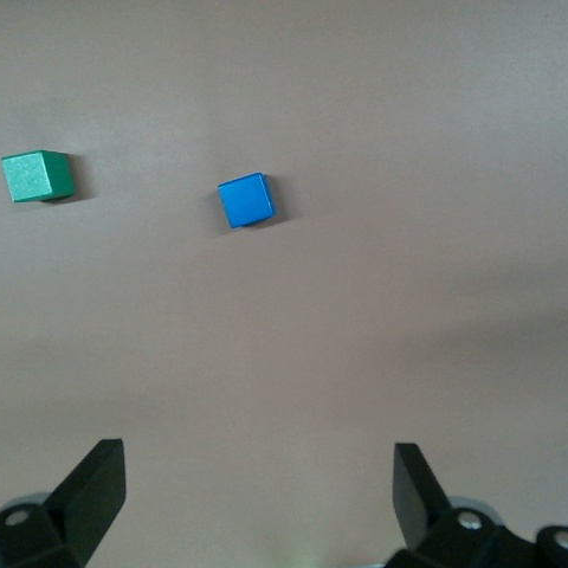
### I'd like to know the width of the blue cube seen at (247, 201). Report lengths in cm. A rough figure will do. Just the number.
5

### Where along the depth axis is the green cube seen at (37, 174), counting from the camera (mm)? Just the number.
499

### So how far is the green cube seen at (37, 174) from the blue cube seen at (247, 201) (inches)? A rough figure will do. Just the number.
9

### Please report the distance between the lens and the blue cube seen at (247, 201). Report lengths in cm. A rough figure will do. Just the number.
50

